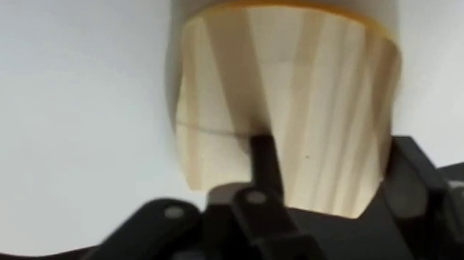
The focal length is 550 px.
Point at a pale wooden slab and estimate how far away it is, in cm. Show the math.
Pixel: (290, 63)
Endpoints: (180, 87), (389, 120)
Span in the image = sqrt((389 - 180)^2 + (120 - 87)^2) = 212 px
True span ≈ 6.1 cm
Depth = focal length * true span / span in the image = 550 * 6.1 / 212 = 15.8 cm
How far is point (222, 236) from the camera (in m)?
0.120
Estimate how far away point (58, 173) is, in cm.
19.5
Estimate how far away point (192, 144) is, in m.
0.170
